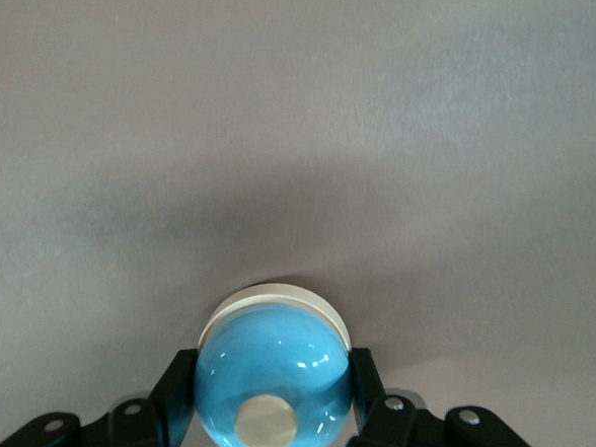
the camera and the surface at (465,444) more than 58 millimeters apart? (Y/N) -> Y
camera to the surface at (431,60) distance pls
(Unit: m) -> 0.149 meters
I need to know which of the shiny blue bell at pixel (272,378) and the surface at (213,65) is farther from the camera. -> The surface at (213,65)
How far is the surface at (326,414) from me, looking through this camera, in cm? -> 12.8 centimeters
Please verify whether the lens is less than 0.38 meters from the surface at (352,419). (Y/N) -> Y
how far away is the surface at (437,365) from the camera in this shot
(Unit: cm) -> 16.6 centimeters
